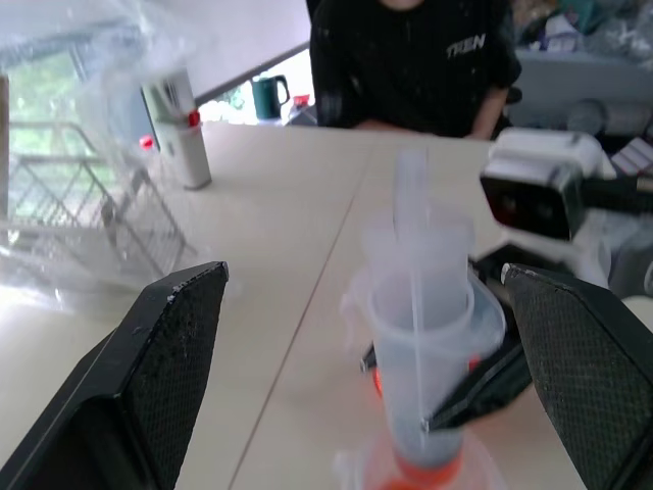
camera range to pixel (445, 270): 12.5 cm
3D distance between pixel (569, 330) and pixel (334, 258): 40.0 cm
pixel (140, 18) distance from pixel (346, 108): 67.5 cm
